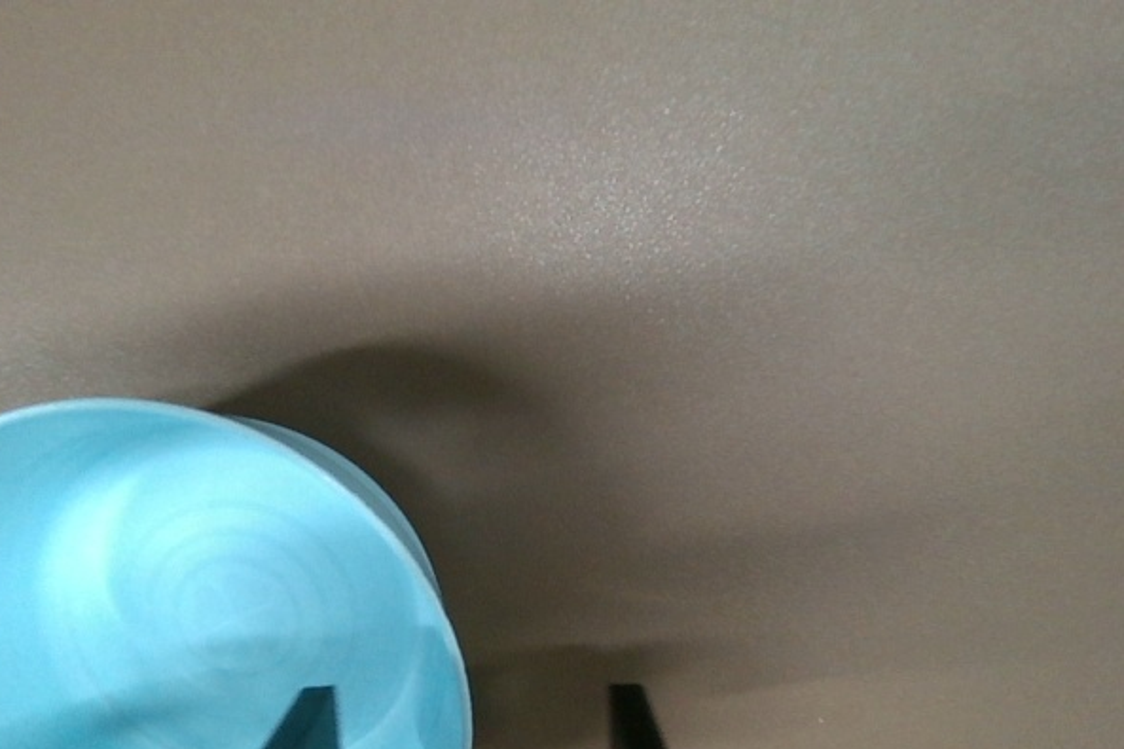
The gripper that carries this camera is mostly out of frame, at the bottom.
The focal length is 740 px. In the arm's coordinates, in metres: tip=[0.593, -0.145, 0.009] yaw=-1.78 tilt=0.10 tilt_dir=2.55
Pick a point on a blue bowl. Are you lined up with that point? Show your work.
Blue bowl: at (141, 573)
Where the gripper would land: (473, 725)
Error right in the picture ≈ -0.081 m
Error up in the picture ≈ 0.030 m
Picture right, in the arm's axes = (cos(yaw), sin(yaw)) = (cos(-1.78), sin(-1.78)) = (-0.208, -0.978)
Picture up, in the arm's axes = (-sin(yaw), cos(yaw)) = (0.978, -0.208)
Move = error right · picture right + error up · picture up = -0.081 · (-0.208, -0.978) + 0.030 · (0.978, -0.208) = (0.046, 0.073) m
New position = tip + move = (0.593, -0.145) + (0.046, 0.073) = (0.639, -0.072) m
Length of the move = √(0.046² + 0.073²) = 0.086 m
Lined up (within 0.02 m)? 0.086 ≥ 0.02, so no
